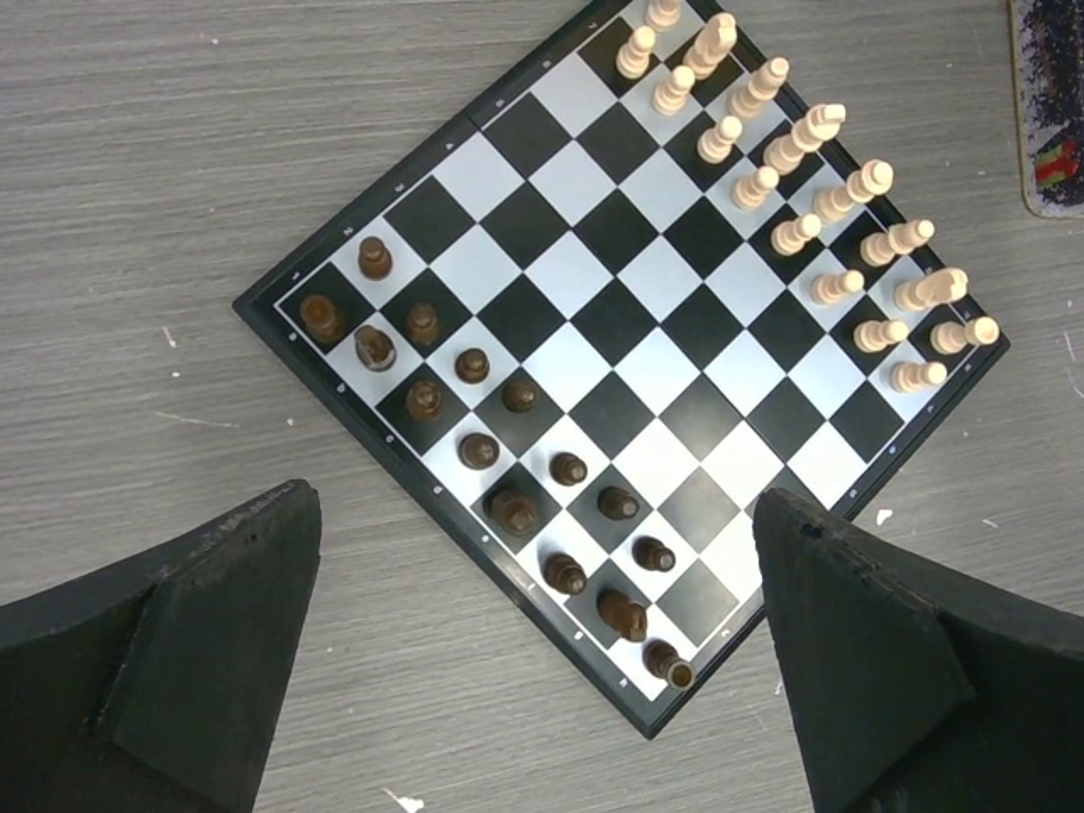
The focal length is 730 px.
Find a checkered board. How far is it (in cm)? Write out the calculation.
Pixel: (593, 270)
Endpoints: (440, 522), (835, 146)
Span in pixels = √((835 - 440)² + (522 - 146)²) = 545 px
True span ≈ 27.8 cm
Depth = focal length · true span / span in pixels = 730 · 27.8 / 545 = 37.2 cm
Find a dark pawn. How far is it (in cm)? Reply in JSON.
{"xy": [624, 613], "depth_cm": 31.9}
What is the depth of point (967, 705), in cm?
7.4
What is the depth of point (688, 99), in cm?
36.8
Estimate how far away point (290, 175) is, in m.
0.349
